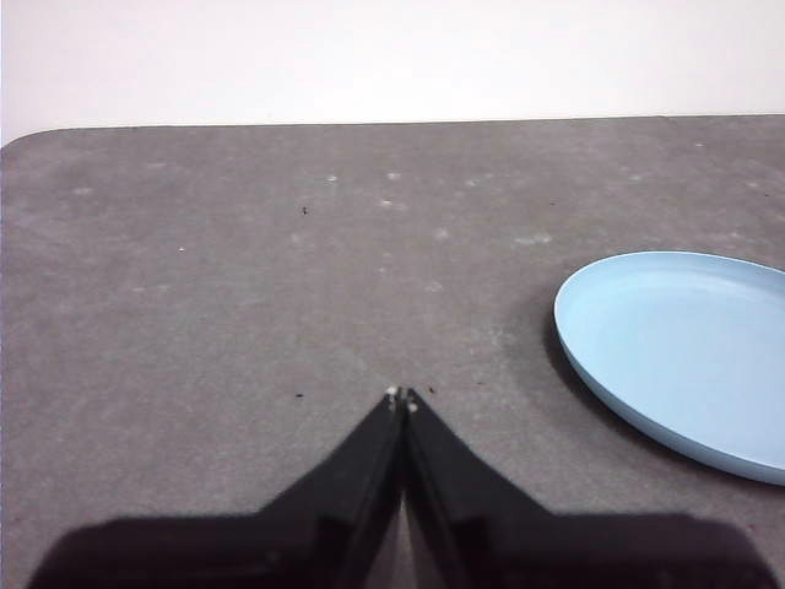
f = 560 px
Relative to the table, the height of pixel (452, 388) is 0 mm.
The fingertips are 118 mm off the table.
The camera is 212 mm above the table.
